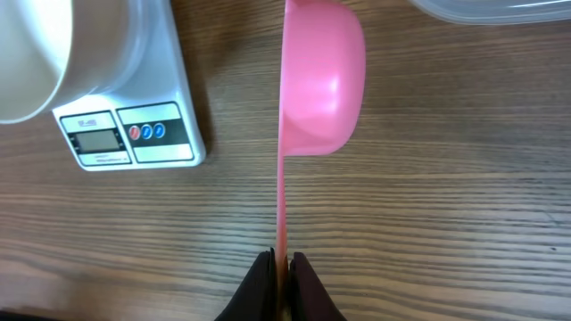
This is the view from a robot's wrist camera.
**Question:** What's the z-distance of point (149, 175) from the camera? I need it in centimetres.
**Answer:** 30.3 cm, roughly.

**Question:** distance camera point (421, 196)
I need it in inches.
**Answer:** Around 9.1 in.

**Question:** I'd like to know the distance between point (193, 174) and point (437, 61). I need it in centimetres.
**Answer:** Roughly 23.0 cm in a straight line.

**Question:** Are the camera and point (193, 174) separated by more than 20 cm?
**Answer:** Yes.

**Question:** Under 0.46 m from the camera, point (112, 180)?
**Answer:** Yes.

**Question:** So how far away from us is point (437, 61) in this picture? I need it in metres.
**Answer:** I'd estimate 0.199 m.

